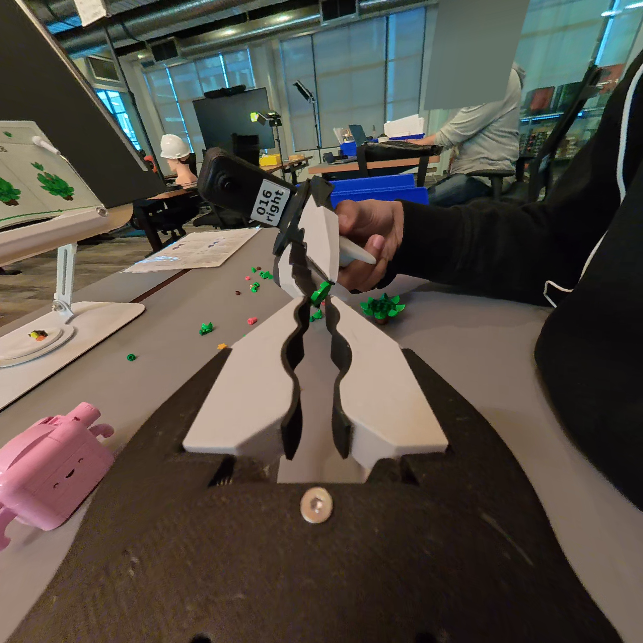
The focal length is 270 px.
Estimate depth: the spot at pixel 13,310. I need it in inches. 86.7 inches
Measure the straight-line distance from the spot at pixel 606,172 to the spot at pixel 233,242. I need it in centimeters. 63.5 centimeters
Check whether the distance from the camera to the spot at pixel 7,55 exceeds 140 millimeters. yes
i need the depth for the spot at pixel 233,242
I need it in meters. 0.663 meters
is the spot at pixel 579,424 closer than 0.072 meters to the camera no
